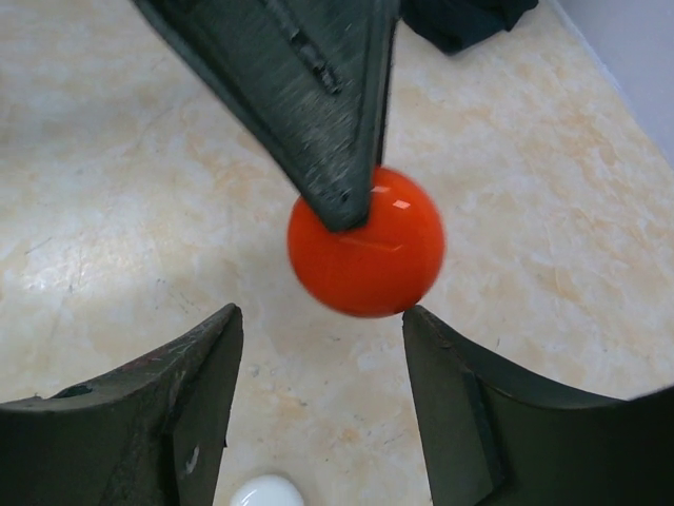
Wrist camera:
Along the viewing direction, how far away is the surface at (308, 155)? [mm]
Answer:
106 millimeters
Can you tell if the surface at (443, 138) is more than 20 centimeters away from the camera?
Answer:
yes
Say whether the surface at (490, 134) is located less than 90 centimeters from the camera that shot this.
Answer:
yes
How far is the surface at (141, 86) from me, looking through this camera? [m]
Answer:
0.363 meters
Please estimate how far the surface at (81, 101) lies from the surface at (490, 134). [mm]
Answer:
391 millimeters
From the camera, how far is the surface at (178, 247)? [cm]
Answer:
31.9 centimeters
